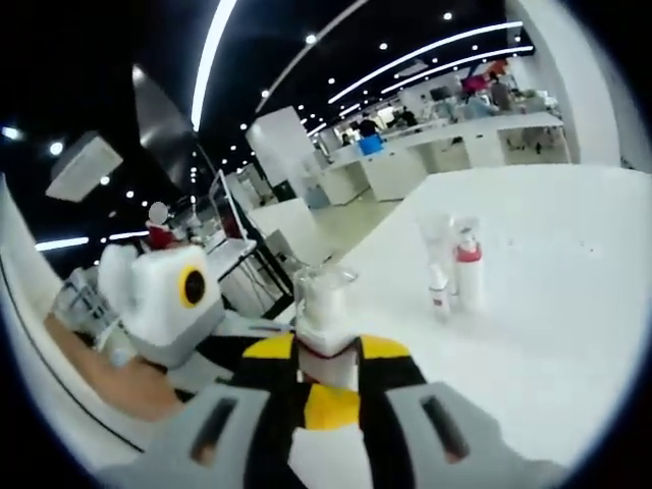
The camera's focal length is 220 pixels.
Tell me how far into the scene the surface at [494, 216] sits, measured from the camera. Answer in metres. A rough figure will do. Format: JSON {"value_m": 0.46}
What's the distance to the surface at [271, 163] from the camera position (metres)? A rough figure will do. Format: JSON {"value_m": 4.51}
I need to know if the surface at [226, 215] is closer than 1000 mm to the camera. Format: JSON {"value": true}
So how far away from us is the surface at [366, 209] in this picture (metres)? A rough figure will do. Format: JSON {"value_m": 3.29}
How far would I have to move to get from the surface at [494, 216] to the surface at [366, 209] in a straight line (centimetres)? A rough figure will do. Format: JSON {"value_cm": 286}
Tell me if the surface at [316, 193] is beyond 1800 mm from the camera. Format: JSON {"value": true}
